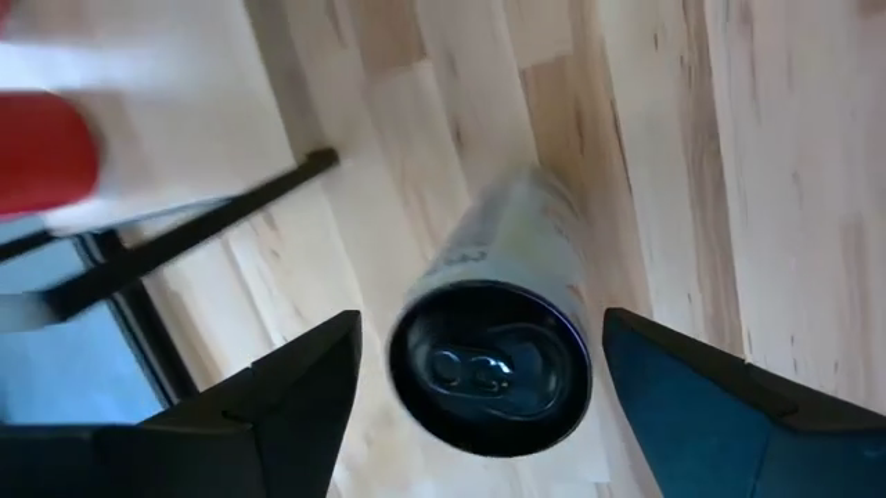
<question>What's the distance from the claw tips to the can at x=487, y=347? Use a full sentence.</question>
<answer>The distance from the fingertips to the can at x=487, y=347 is 0.004 meters.</answer>
